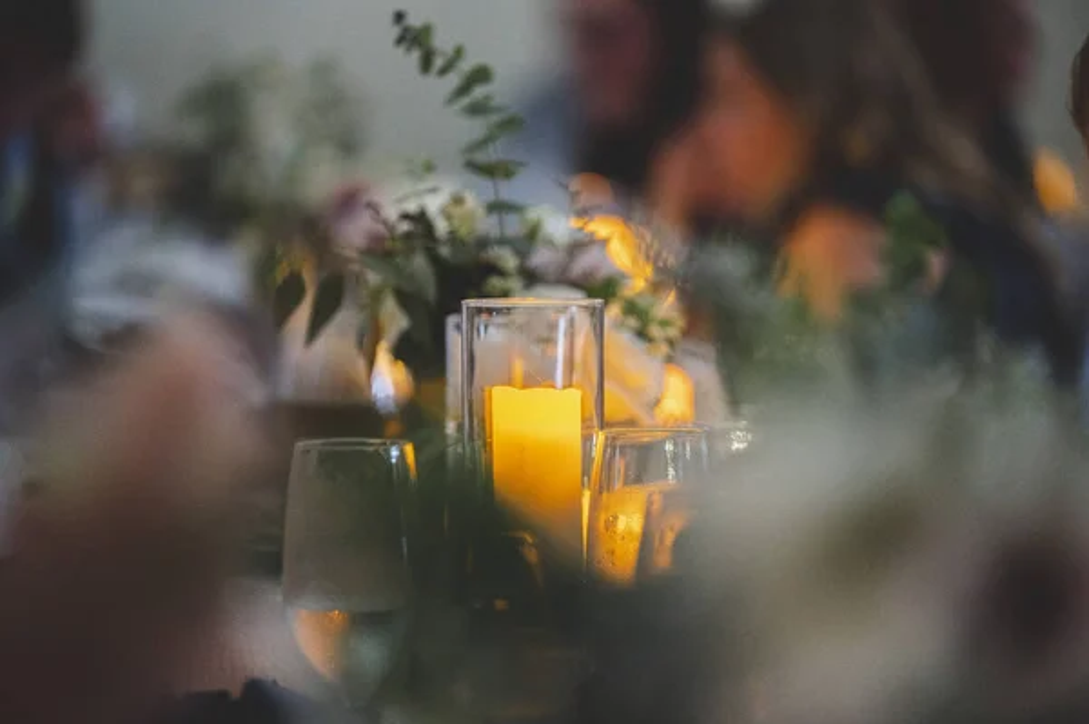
What's your best estimate of how long the glass cylinder vase at (534, 416) is (feet)? Use a full sentence. -> At full length, the glass cylinder vase at (534, 416) measures close to 0.6 feet.
Can you estimate how wide the candle at (539, 461) actually is (feet)? Tell me briefly. -> For the candle at (539, 461), the width is 0.2 feet.
Confirm or deny: the wine glass at (351, 561) is wider than 0.4 feet. Write 1 for yes and 0 for no. -> 0
